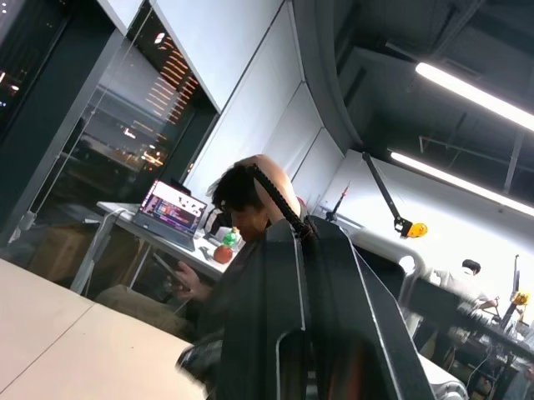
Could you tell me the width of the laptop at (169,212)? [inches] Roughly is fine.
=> The breadth of the laptop at (169,212) is about 11 in.
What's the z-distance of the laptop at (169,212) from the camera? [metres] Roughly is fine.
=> Looking through the camera, the laptop at (169,212) is about 1.56 m away.
